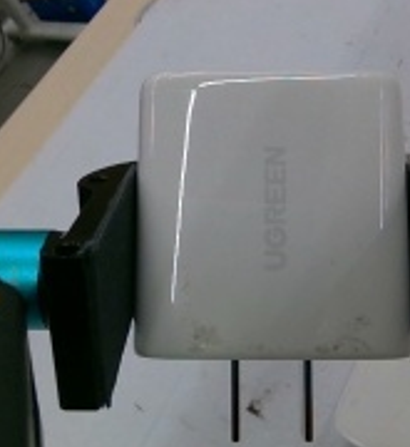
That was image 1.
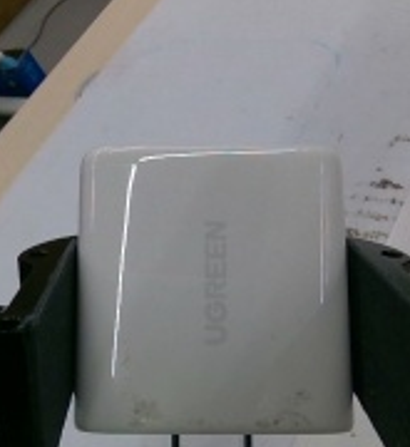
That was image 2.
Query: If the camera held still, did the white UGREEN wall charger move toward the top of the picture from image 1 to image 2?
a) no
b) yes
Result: a
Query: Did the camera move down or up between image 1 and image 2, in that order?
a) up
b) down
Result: a
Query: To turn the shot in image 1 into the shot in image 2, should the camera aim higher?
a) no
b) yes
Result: b
